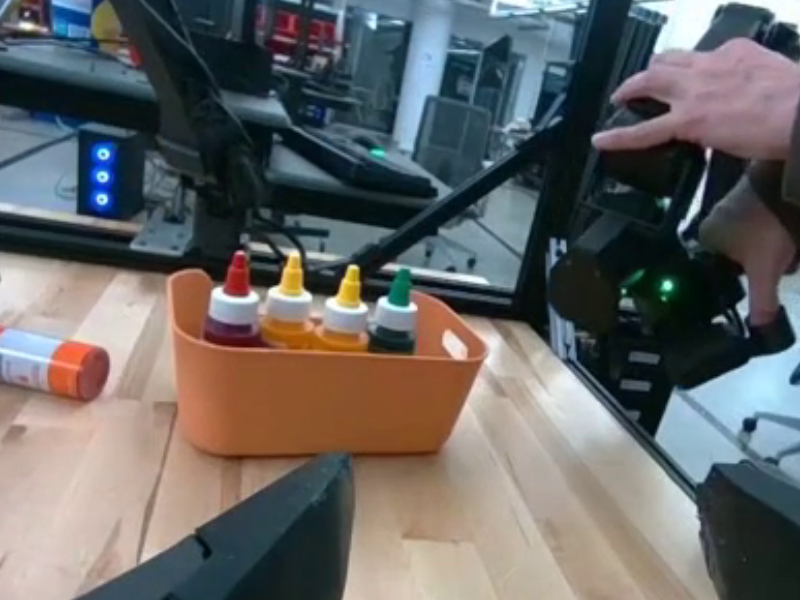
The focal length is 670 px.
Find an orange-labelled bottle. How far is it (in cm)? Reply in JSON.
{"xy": [9, 356], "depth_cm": 42.6}
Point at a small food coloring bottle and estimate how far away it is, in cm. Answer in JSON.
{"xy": [395, 309], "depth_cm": 45.6}
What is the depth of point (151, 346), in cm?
53.4
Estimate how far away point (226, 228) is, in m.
0.690
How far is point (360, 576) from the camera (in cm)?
35.9
